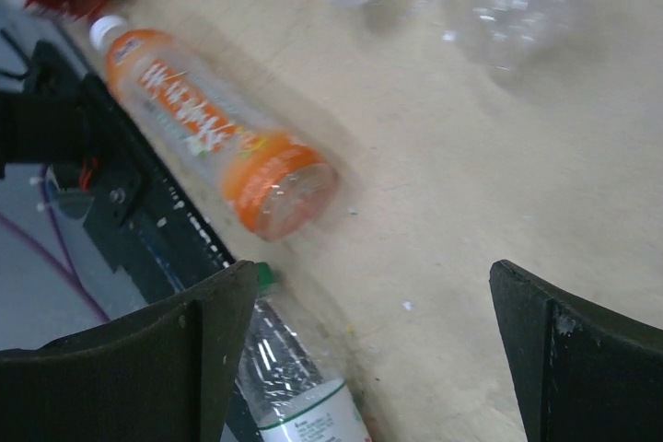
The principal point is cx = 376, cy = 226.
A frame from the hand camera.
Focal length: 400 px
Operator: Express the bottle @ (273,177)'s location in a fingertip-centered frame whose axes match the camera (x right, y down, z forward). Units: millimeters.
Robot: (-56, -43, 69)
